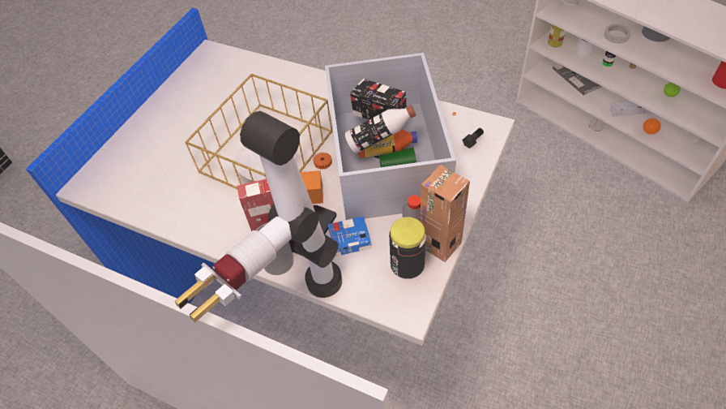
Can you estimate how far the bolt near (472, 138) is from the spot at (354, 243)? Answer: 1.4 feet.
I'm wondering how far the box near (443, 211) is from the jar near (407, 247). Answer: 0.3 feet.
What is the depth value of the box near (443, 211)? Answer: 3.8 feet.
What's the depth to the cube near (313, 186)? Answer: 4.5 feet.
